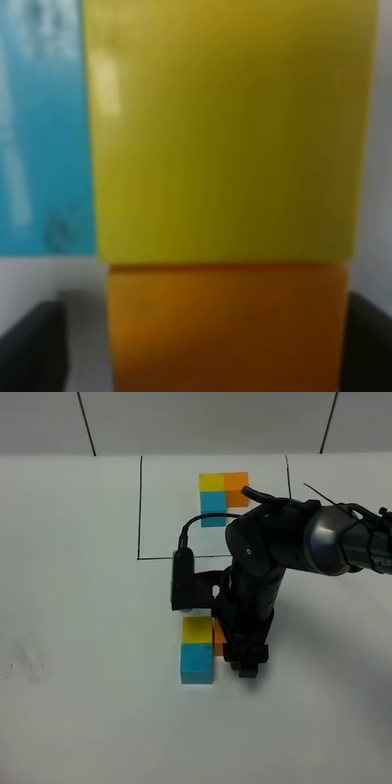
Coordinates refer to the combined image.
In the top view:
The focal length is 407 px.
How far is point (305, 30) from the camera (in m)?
0.076
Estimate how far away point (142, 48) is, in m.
0.077
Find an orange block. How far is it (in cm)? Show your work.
Pixel: (228, 327)
Opposite edges: (109, 327), (344, 327)
Size in the image = 344 − 109 = 235 px
Real size ≈ 5.2 cm
Distance from the camera = focal length × real size / size in the image = 407 × 5.2 / 235 = 9.0 cm
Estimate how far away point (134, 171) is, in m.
0.082
